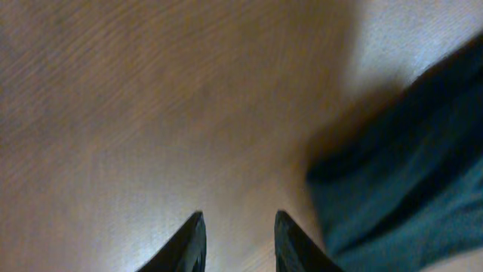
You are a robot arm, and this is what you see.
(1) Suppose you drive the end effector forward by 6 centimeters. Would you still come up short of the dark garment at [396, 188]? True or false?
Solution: True.
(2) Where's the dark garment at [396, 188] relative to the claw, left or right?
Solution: Right.
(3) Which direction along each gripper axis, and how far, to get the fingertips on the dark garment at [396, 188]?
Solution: 11.8 centimeters right, 4.5 centimeters down, 7.9 centimeters forward.
